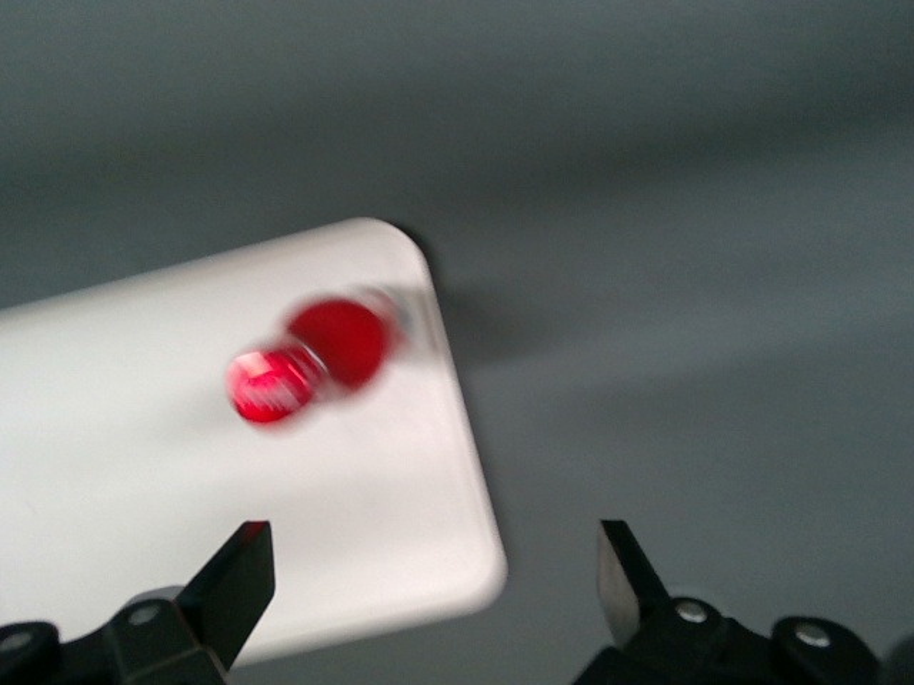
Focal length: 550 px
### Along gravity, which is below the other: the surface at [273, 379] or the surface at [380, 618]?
The surface at [380, 618].

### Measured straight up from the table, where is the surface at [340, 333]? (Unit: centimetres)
10.4 cm.

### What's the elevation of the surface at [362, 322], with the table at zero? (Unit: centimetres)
8.9 cm.

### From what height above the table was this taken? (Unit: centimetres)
35.4 cm.

